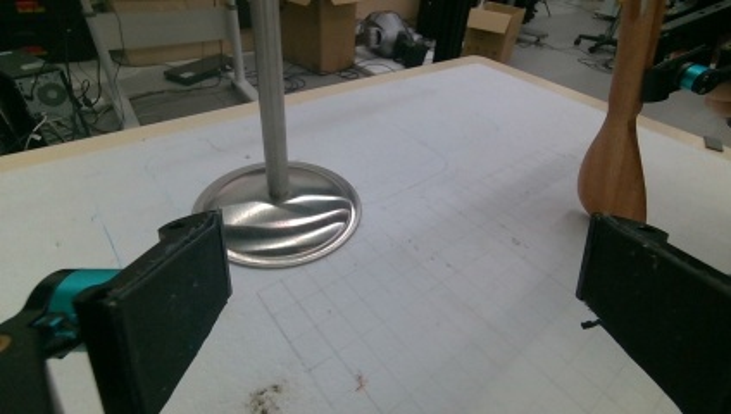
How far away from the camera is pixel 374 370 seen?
0.760ft

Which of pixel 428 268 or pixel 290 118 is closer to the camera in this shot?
pixel 428 268

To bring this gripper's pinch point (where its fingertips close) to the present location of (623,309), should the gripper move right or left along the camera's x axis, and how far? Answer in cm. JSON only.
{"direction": "right", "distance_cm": 4.5}

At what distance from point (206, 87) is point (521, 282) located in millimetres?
2070

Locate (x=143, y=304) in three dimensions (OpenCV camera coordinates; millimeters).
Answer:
(-36, 16, 61)

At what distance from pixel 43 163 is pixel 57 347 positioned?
0.417 meters

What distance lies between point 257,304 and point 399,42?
2.441 meters

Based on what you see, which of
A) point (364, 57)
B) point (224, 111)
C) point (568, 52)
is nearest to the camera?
point (224, 111)

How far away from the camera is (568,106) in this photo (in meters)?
0.593

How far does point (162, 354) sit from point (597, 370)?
0.270 m

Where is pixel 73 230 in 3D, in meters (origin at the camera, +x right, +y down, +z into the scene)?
(-0.240, 0.019, 0.305)

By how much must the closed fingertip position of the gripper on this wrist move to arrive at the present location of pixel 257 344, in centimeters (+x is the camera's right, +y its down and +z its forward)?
(-7.9, 8.1, 12.6)

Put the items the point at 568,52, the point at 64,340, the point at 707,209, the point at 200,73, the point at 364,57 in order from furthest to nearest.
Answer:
the point at 568,52 → the point at 364,57 → the point at 200,73 → the point at 707,209 → the point at 64,340

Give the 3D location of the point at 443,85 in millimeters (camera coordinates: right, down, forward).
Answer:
(129, -200, 617)

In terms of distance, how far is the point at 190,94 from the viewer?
6.262ft

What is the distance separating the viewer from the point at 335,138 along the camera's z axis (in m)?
0.451

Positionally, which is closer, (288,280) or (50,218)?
(288,280)

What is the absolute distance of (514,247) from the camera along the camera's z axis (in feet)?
1.069

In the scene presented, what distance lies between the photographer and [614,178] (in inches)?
11.58

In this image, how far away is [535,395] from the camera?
8.90 inches

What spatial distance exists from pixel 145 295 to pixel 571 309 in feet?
0.970

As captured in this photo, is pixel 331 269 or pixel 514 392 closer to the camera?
pixel 514 392

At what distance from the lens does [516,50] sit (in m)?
3.113

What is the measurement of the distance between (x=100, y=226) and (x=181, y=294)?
0.302 meters

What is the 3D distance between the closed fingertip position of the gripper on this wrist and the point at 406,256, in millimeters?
200

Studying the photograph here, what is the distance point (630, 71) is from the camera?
25.2 centimetres

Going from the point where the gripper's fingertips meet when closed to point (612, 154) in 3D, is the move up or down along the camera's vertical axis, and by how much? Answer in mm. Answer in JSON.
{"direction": "up", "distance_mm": 48}
